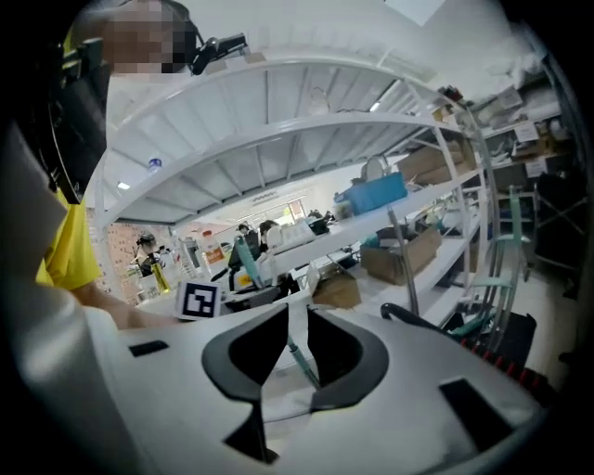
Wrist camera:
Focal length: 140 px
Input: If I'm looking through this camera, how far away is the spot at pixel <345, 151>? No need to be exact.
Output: 84 cm
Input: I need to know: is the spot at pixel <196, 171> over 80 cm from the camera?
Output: No
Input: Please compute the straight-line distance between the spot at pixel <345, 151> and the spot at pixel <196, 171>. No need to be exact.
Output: 88 cm
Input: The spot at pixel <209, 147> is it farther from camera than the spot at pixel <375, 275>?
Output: No
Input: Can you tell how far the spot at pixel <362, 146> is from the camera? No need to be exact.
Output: 81 cm
